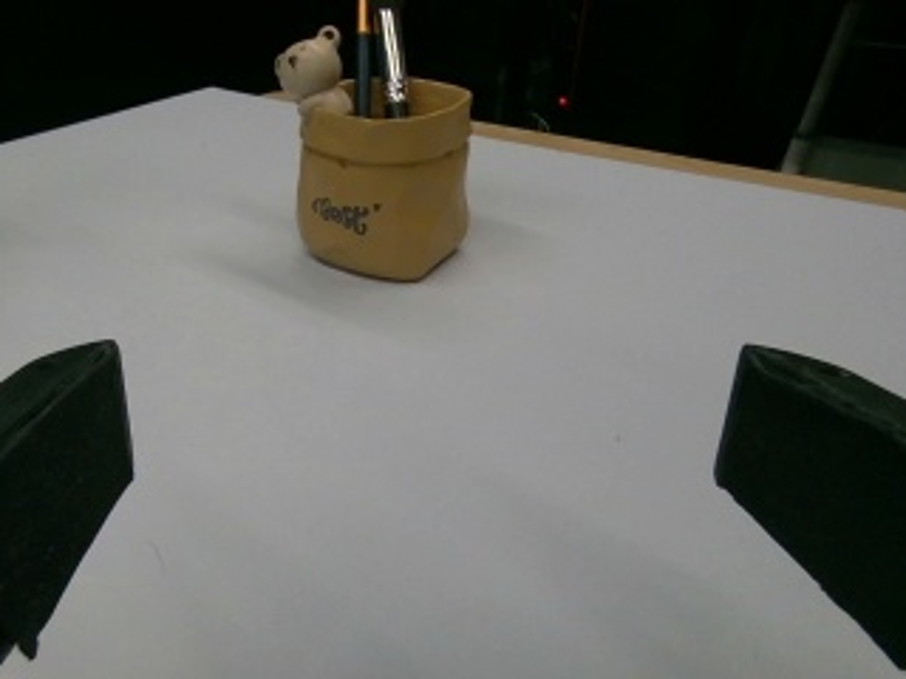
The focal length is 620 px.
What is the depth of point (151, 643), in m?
0.15
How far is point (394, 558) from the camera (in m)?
0.17
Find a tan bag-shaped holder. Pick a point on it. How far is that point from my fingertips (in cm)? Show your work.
Where the fingertips would meet: pixel (415, 374), depth ≈ 11.2 cm
Tan bag-shaped holder: pixel (383, 202), depth ≈ 26.8 cm
Ahead = object depth - fingertip depth = 26.8 - 11.2 = 15.6 cm
Right of the fingertips ≈ -0.1 cm
Down from the fingertips ≈ -6.6 cm
Distance = √(ahead² + right² + down²) = √(15.6² + (-0.1)² + (-6.6)²) = 16.9 cm
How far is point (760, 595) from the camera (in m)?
0.15
